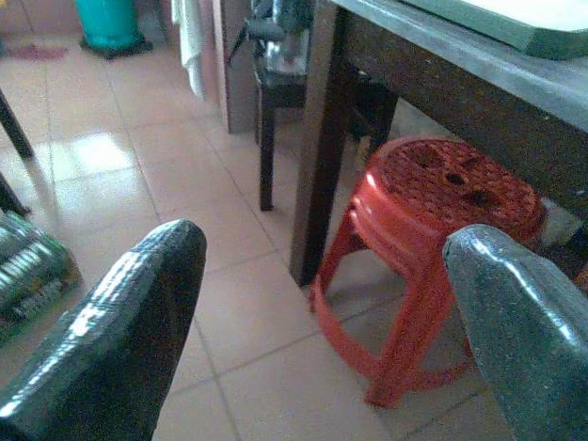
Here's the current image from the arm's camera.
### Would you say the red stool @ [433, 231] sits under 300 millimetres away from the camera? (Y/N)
N

